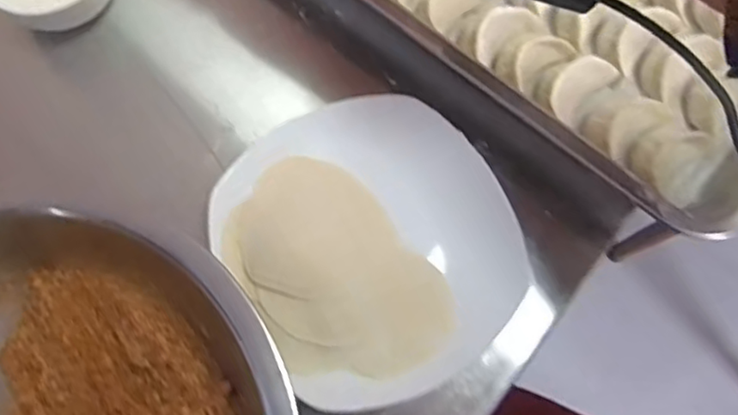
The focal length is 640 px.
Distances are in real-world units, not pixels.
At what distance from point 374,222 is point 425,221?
0.107 feet

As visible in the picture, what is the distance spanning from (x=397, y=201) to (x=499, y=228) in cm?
6.5

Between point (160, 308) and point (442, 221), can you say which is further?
point (442, 221)

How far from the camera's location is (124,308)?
37.5 cm

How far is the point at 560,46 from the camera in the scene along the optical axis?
45.2cm

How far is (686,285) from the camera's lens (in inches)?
43.08

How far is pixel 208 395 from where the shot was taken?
1.181 ft

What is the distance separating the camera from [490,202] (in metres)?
0.414

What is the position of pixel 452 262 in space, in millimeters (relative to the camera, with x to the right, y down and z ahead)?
(50, 33, 411)

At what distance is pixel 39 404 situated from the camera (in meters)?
0.347

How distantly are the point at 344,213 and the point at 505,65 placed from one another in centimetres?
15.3

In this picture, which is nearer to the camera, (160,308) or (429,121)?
(160,308)

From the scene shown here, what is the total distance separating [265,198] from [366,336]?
104 millimetres

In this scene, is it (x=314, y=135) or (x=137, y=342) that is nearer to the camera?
(x=137, y=342)

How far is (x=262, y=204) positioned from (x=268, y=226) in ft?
0.049

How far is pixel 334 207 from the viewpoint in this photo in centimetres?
40.4

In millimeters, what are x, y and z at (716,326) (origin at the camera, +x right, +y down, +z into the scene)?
(535, 182, 1086)

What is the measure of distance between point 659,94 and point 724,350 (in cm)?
78.2

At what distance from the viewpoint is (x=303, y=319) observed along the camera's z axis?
0.375 m

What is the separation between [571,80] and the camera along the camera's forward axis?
43.0 centimetres

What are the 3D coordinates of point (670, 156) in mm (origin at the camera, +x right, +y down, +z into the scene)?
(188, -34, 426)
